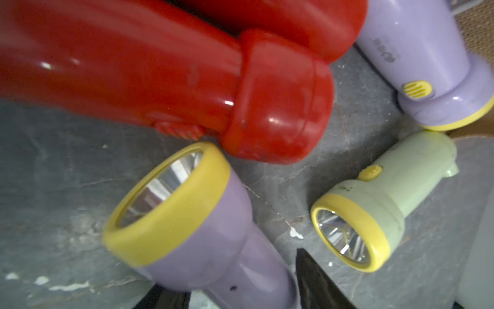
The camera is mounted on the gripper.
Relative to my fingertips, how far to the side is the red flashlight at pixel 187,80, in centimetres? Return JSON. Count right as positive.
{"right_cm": -1.6}
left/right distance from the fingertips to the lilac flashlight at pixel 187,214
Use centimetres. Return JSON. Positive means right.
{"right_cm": -1.6}
